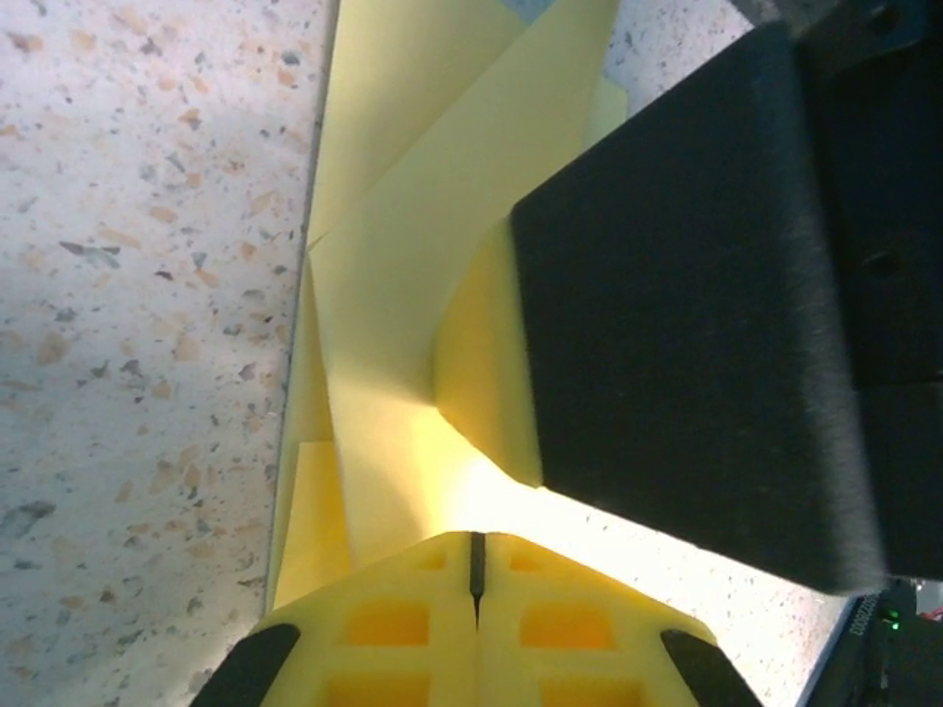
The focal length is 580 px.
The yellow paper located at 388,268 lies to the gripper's left.
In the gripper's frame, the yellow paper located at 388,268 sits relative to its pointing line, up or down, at 1.5 inches up.
